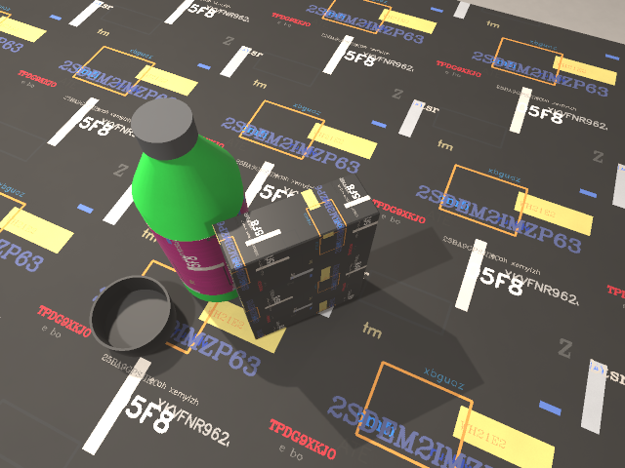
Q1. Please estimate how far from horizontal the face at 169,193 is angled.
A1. ~61°

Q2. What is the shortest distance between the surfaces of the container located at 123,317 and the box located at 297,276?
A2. ~4.8 centimeters

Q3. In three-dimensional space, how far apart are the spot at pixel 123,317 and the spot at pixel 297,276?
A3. ~15.5 centimeters

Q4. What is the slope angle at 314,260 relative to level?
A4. ~90°

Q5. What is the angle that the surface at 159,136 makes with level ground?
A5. ~0°

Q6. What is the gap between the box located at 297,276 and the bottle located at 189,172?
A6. ~0.8 centimeters

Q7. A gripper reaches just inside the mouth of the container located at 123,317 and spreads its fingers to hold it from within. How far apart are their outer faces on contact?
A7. ~5.3 centimeters

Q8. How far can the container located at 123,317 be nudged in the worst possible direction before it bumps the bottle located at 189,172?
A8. ~1.3 centimeters

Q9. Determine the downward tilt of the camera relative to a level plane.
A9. ~60°

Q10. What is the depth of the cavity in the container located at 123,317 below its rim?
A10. ~2.0 centimeters

